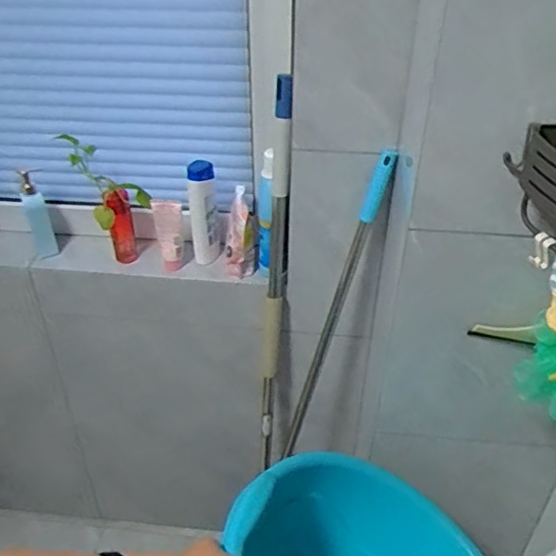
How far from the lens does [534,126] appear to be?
65.6cm

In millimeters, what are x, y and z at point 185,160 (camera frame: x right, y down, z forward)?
(-178, -225, 1112)

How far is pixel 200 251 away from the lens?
1.151 meters

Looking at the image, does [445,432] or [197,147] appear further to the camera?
[197,147]

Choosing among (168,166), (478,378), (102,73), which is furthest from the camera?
(168,166)

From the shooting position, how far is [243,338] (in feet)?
4.114

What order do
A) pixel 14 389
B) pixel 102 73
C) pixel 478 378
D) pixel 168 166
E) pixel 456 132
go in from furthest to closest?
pixel 14 389 > pixel 168 166 > pixel 102 73 > pixel 478 378 > pixel 456 132

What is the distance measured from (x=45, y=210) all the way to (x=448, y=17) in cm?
90.6

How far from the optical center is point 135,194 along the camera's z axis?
108.2 centimetres

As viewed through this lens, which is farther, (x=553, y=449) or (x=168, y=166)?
(x=168, y=166)

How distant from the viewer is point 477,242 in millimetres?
764

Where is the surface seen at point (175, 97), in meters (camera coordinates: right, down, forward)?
(-0.186, -0.327, 1.052)

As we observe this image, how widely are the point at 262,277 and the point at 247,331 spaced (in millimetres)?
149

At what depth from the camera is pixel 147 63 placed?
3.310ft

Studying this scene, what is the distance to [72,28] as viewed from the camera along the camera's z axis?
3.191 feet

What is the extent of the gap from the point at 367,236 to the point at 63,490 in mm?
1084

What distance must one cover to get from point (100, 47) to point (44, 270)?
44.8 centimetres

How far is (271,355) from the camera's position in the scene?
1.256m

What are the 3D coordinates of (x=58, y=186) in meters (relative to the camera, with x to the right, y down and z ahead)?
(-0.439, -0.184, 1.160)

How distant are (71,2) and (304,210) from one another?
51.5cm

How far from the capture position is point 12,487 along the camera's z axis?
1.509 metres

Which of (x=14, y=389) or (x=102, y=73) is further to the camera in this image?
(x=14, y=389)

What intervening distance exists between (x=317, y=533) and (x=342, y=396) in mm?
446
